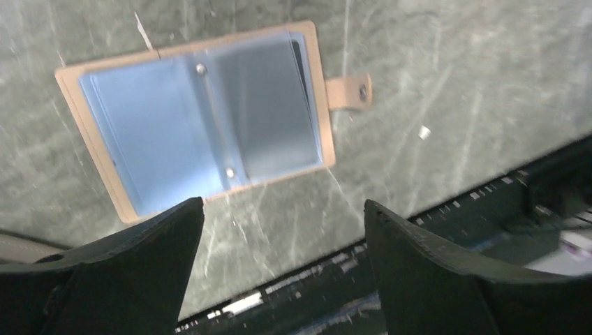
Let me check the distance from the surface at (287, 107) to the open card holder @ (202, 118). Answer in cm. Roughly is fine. 6 centimeters
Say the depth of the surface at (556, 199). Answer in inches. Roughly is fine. 12 inches
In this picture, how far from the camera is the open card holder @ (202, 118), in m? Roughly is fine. 0.20 meters
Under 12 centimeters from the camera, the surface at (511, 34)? no
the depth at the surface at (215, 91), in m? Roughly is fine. 0.20 meters
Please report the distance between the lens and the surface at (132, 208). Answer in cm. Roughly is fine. 21 centimeters
